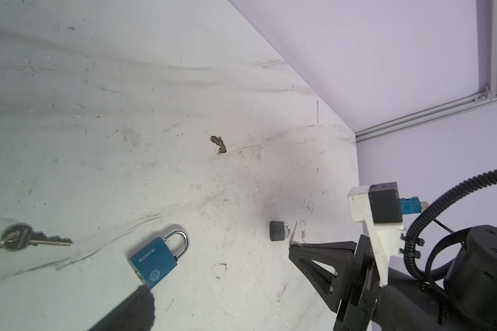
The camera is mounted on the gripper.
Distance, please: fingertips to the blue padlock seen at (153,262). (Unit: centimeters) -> 18.9
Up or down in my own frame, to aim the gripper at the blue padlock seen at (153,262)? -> down
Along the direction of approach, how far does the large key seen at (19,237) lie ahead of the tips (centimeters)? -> 7.9
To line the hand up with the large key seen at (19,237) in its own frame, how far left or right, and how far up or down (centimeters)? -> left 19.6 / down 3.6
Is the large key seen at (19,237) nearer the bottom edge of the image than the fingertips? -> no
